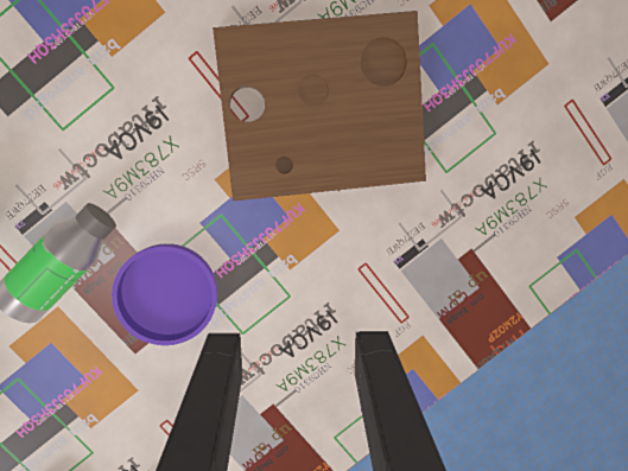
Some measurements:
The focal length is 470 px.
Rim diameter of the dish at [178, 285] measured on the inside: 3.2 in
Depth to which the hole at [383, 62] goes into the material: 0.3 in
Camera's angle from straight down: 14°
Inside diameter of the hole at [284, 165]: 0.6 in
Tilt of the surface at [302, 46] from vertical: 90°
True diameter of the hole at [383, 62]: 1.6 in
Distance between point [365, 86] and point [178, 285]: 9.4 in
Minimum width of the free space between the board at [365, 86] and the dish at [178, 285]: 2.3 in
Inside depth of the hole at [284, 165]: 0.4 in
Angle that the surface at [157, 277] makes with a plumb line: 90°
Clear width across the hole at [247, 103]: 1.2 in
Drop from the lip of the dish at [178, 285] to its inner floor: 0.5 in
